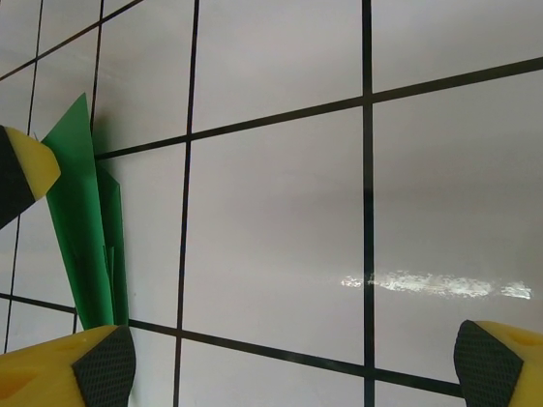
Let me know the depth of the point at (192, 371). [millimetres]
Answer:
Roughly 184 millimetres.
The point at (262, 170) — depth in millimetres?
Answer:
Roughly 171 millimetres.
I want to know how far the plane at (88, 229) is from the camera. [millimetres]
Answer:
Roughly 236 millimetres.
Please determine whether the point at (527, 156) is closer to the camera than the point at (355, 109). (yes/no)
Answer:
Yes.
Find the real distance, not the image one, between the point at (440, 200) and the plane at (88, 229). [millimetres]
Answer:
Roughly 202 millimetres.
